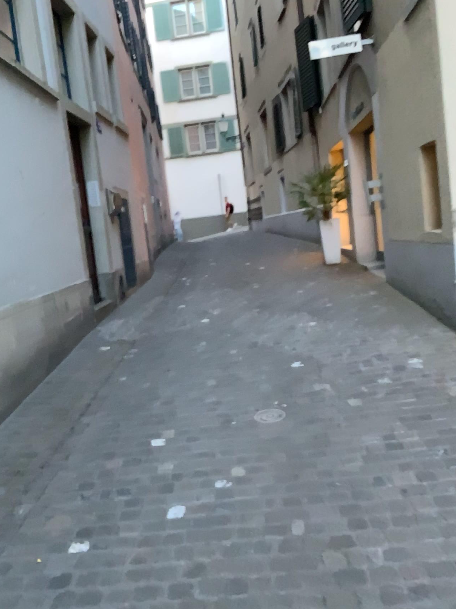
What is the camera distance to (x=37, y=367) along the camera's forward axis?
4.44m

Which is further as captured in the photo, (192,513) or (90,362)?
(90,362)

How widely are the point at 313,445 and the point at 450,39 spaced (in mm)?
3291

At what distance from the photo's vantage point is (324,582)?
2018mm

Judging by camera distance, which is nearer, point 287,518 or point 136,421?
point 287,518

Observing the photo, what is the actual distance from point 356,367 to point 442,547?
206 centimetres

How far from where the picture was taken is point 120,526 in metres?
2.46

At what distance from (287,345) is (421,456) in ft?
6.92

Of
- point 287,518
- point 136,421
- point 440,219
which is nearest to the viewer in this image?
point 287,518

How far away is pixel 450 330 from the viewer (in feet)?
15.4

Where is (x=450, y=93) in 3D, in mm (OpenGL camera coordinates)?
(1675, 1587, -4303)

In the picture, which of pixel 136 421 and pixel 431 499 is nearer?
pixel 431 499

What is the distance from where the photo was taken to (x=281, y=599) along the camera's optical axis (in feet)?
6.46

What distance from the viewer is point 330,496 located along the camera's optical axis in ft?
8.35

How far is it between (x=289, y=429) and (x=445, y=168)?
2.43m

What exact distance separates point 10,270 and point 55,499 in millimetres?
1945

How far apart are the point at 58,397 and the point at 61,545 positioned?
1.85 meters

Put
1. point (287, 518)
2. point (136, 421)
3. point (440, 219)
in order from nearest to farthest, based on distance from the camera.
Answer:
1. point (287, 518)
2. point (136, 421)
3. point (440, 219)

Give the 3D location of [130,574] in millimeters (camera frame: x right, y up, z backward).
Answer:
(-361, -1003, -2160)

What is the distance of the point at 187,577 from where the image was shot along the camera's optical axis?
2.12 metres

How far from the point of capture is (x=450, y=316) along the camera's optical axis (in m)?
4.66

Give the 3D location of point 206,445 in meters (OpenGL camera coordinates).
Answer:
(-0.12, -0.77, -3.16)

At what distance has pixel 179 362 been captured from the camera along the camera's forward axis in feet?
15.4
